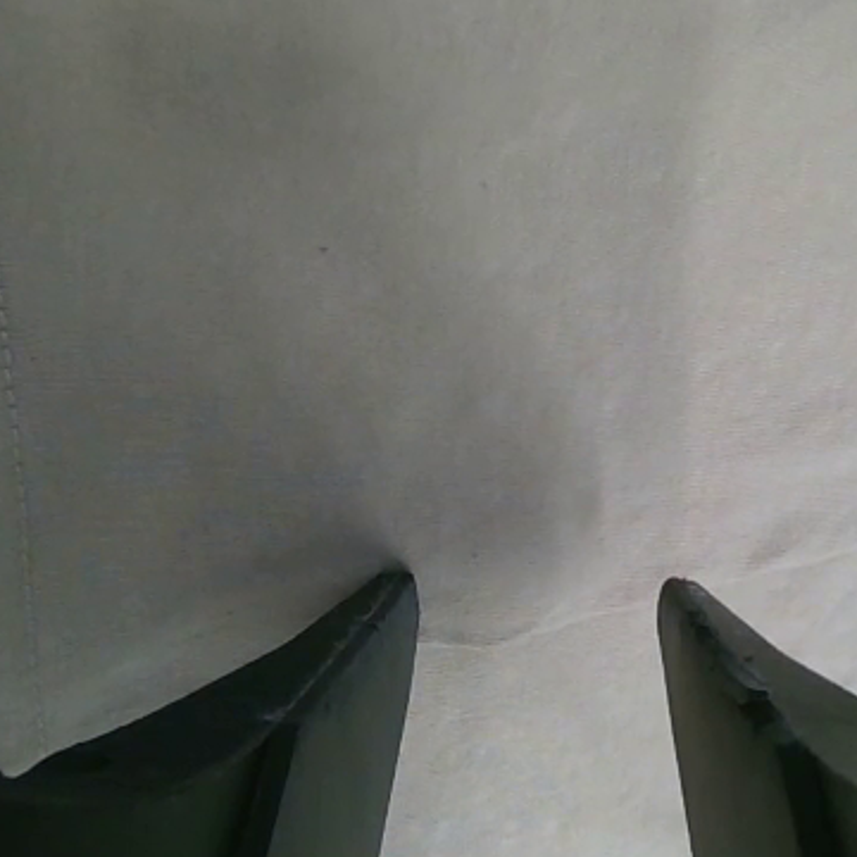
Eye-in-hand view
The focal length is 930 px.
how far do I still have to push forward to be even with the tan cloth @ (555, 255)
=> 0.038 m or so.
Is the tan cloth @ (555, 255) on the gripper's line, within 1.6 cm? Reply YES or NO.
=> NO
